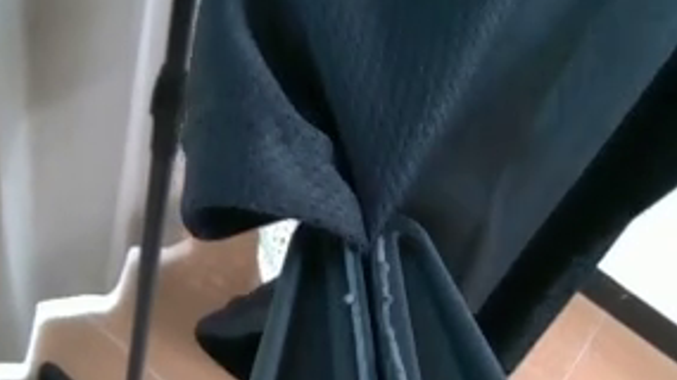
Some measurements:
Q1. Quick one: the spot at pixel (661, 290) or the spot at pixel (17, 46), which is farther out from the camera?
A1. Probably the spot at pixel (661, 290).

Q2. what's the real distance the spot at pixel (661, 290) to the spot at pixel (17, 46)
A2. They're about 53.4 inches apart.

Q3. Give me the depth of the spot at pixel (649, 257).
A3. 63.8 inches.

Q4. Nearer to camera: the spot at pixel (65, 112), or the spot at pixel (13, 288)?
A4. The spot at pixel (65, 112) is the nearer one.

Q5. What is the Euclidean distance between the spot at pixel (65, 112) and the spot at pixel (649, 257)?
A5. Straight line: 47.7 inches.

